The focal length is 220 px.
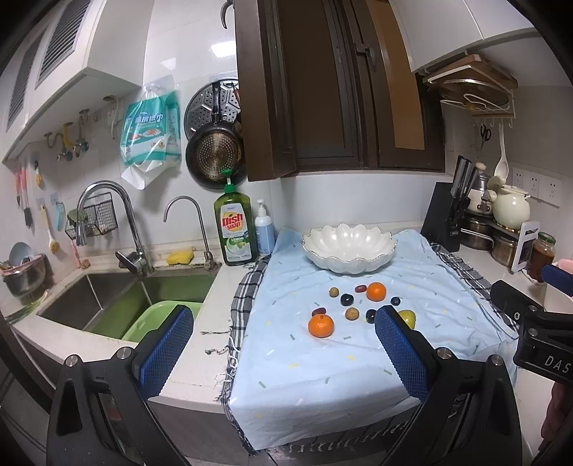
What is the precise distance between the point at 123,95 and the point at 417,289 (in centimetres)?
115.6

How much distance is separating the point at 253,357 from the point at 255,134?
0.415 metres

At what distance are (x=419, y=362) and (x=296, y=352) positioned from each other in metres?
0.309

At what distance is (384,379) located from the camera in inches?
10.10

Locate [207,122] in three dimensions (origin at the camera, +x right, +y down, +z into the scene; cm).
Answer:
(-25.2, -39.8, 61.4)

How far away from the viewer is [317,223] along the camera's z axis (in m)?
0.764

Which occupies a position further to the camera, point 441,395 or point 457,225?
point 457,225

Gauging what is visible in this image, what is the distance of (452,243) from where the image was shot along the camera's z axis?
59.9 centimetres

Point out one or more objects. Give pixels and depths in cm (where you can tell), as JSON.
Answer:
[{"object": "green apple", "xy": [408, 317]}, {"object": "pump bottle", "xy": [264, 229], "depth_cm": 68.8}, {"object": "sink", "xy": [118, 298], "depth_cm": 55.9}, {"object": "white scalloped bowl", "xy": [348, 247], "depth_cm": 70.3}, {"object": "green basin", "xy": [161, 319]}, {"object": "light blue cloth", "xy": [322, 358], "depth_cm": 31.8}]

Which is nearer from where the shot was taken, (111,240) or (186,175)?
(186,175)

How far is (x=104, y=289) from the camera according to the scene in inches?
23.72

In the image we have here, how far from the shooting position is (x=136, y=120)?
1.820 feet

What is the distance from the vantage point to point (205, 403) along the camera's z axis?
25.0 cm

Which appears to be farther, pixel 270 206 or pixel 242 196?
pixel 270 206

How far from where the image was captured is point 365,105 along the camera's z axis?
2.185 feet

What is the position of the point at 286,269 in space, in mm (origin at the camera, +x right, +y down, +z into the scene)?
(9, 72, 630)

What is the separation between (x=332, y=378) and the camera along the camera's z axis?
0.912 ft

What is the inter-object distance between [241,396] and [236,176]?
0.620m
